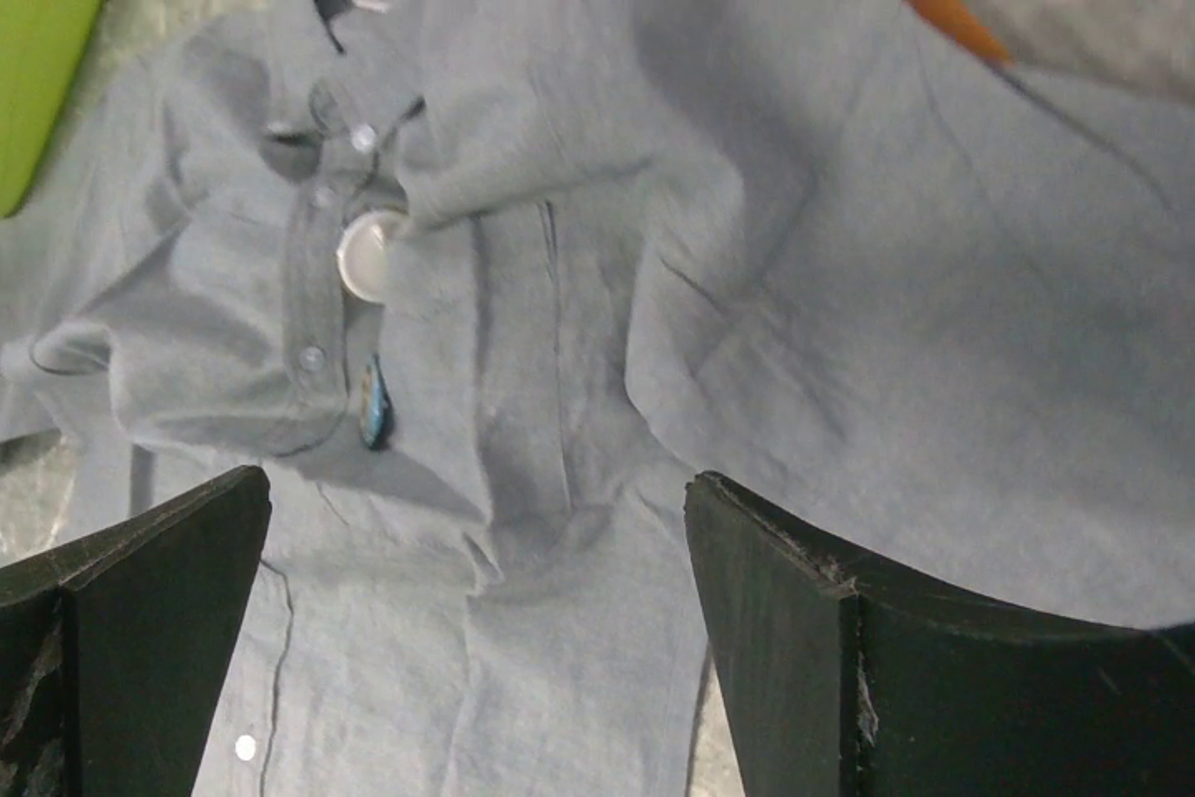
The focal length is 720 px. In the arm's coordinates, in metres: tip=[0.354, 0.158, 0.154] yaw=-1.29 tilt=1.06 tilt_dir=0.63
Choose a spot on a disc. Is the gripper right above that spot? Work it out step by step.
Disc: at (365, 259)
Going straight down, the gripper lands at: (686, 475)
Error right in the picture: about -0.122 m
Error up in the picture: about 0.090 m
Picture right, in the arm's axes = (cos(yaw), sin(yaw)) = (cos(-1.29), sin(-1.29)) = (0.277, -0.961)
Picture up, in the arm's axes = (-sin(yaw), cos(yaw)) = (0.961, 0.277)
Move = error right * picture right + error up * picture up = -0.122 * (0.277, -0.961) + 0.090 * (0.961, 0.277) = (0.053, 0.142) m
New position = tip + move = (0.354, 0.158) + (0.053, 0.142) = (0.407, 0.300) m
Length of the move = sqrt(0.053^2 + 0.142^2) = 0.152 m
Lined up (within 0.02 m)? 0.152 >= 0.02, so no
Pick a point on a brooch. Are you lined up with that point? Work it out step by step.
Brooch: at (377, 404)
Going straight down, the gripper lands at: (686, 475)
Error right in the picture: about -0.126 m
Error up in the picture: about 0.030 m
Picture right, in the arm's axes = (cos(yaw), sin(yaw)) = (cos(-1.29), sin(-1.29)) = (0.277, -0.961)
Picture up, in the arm's axes = (-sin(yaw), cos(yaw)) = (0.961, 0.277)
Move = error right * picture right + error up * picture up = -0.126 * (0.277, -0.961) + 0.030 * (0.961, 0.277) = (-0.006, 0.129) m
New position = tip + move = (0.354, 0.158) + (-0.006, 0.129) = (0.348, 0.287) m
Length of the move = sqrt((-0.006)^2 + 0.129^2) = 0.129 m
Lined up (within 0.02 m)? 0.129 >= 0.02, so no
